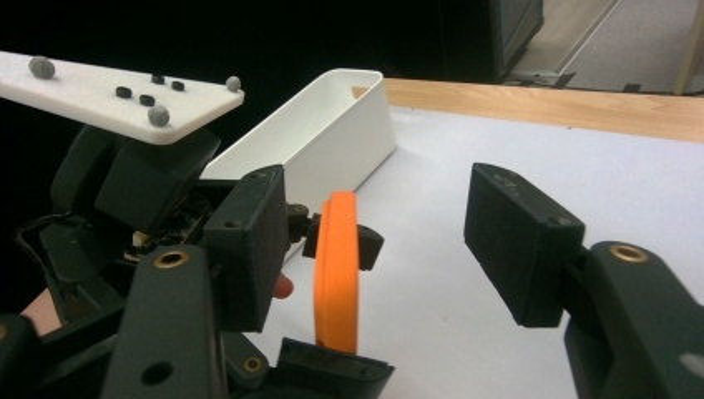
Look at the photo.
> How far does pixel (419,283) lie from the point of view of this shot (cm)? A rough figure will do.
around 31 centimeters
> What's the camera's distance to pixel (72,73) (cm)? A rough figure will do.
around 13 centimeters
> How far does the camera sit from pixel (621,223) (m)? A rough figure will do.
around 0.28 meters
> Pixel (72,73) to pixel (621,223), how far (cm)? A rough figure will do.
around 36 centimeters
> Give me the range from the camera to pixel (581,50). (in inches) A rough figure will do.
around 68 inches
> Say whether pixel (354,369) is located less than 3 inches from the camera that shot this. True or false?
false
